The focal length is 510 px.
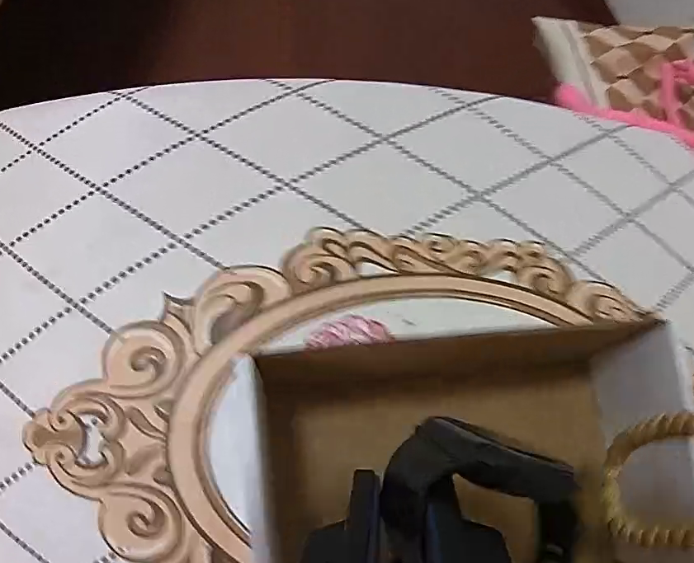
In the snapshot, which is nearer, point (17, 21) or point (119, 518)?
point (119, 518)

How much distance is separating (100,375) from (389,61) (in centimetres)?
87.8

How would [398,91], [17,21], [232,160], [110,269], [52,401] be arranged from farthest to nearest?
1. [17,21]
2. [398,91]
3. [232,160]
4. [110,269]
5. [52,401]

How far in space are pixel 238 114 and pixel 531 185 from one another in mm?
180

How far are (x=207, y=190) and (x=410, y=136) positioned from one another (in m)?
0.121

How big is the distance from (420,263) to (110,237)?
0.541 feet

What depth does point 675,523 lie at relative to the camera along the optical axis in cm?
17.0

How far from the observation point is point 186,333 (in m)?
0.235

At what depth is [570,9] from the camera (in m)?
1.116

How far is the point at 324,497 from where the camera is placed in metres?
0.211

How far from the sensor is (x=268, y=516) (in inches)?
5.73

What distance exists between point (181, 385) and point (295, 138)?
150mm

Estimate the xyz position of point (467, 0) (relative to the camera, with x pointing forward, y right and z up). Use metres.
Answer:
(1.052, 0.266, 0.681)

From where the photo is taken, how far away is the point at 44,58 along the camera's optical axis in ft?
2.795

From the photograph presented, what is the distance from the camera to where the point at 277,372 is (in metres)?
0.190

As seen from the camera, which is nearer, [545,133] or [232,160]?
[232,160]

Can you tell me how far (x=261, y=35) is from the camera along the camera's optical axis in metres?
0.919

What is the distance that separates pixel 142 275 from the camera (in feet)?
0.798

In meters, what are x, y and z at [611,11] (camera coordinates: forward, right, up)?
(1.009, 0.626, 0.704)

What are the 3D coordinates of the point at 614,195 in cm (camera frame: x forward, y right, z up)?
(29.8, 17.4, 6.2)

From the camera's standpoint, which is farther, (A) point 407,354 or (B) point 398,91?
(B) point 398,91

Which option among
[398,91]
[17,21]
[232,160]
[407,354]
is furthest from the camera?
[17,21]

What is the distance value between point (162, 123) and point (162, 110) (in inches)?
0.40
